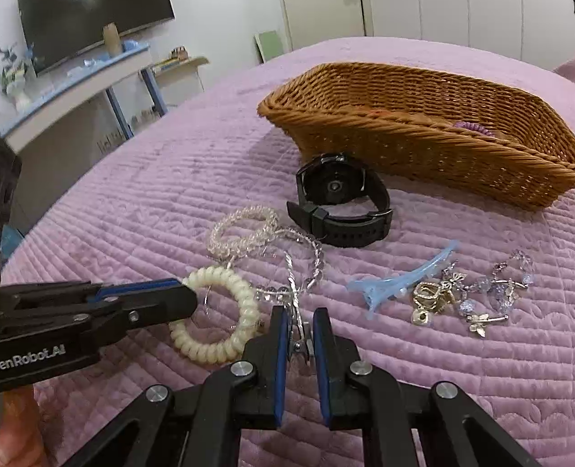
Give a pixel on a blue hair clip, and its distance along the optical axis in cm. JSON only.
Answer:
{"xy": [395, 282], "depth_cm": 13.5}

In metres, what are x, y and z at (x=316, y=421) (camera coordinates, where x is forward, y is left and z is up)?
(0.104, -0.012, -0.084)

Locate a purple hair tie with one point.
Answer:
(472, 125)

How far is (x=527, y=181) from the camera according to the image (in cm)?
14.2

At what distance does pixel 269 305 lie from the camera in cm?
15.2

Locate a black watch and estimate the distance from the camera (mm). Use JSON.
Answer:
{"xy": [340, 205], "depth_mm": 206}

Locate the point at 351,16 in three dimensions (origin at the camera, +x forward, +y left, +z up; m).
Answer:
(1.916, -0.548, 1.985)

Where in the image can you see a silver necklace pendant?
[297, 327]

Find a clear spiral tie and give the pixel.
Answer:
[245, 227]

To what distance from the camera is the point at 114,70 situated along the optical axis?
2.454 ft

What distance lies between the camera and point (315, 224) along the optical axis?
0.17 meters

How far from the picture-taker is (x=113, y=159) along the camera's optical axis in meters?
0.41

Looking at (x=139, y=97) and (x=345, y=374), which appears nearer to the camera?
(x=345, y=374)

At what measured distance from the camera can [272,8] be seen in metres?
2.02

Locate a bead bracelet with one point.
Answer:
[309,254]

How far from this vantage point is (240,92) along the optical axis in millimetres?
497

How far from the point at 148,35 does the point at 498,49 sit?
2270mm

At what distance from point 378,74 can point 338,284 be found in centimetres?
26.9

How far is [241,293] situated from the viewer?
14.7cm

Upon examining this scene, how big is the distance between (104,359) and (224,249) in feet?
0.38

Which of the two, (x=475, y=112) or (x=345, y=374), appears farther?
(x=475, y=112)

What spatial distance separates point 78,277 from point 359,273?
0.800ft

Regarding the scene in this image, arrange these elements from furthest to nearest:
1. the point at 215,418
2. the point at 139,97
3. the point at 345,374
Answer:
the point at 139,97
the point at 345,374
the point at 215,418
